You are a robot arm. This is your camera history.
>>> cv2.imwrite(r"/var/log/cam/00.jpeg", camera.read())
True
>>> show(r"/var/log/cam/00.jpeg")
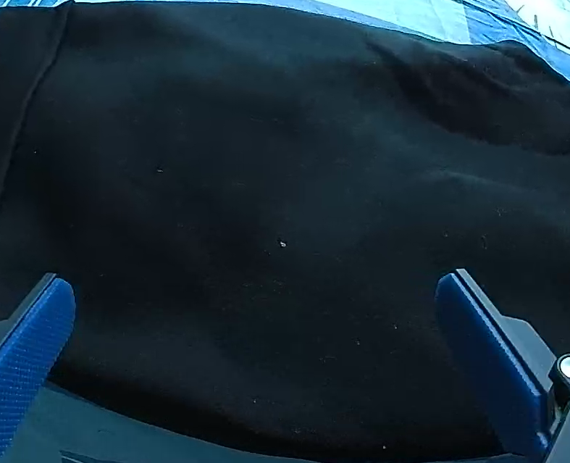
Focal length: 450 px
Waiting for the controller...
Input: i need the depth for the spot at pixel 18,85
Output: 0.164 m from the camera.
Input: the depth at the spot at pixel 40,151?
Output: 0.157 m, roughly.
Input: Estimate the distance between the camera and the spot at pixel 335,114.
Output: The camera is 0.190 m from the spot at pixel 335,114.
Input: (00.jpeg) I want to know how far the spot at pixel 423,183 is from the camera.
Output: That's 0.188 m.
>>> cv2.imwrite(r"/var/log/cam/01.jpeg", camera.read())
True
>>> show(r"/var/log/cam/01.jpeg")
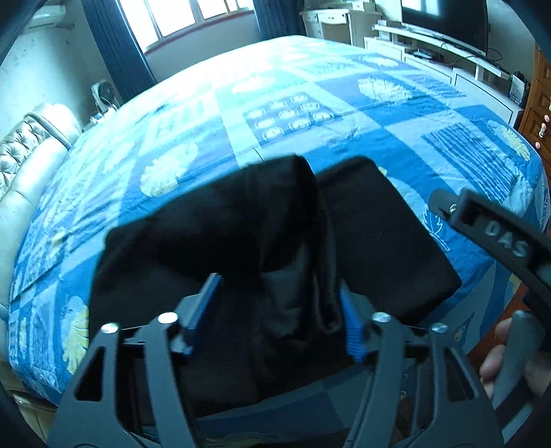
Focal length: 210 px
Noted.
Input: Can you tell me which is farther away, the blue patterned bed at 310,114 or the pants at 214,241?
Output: The blue patterned bed is more distant.
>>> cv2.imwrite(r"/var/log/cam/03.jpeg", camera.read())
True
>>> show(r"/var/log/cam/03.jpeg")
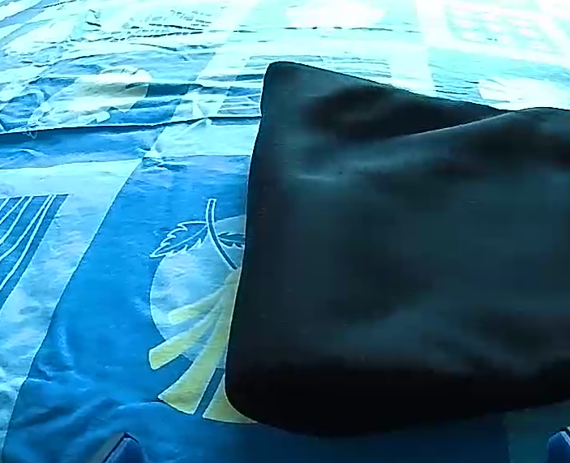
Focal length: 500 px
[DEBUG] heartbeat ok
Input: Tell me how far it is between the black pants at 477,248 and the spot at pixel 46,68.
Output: approx 0.553 m
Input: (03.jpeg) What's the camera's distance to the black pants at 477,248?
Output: About 0.226 m.
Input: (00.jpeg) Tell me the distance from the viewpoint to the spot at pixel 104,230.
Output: Somewhere near 0.152 m.
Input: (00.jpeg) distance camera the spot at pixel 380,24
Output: It's 0.263 m away.
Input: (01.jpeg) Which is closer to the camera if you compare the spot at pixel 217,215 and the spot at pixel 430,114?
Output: That would be the spot at pixel 217,215.
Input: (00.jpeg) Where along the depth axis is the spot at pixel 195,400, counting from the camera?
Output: Somewhere near 0.139 m.
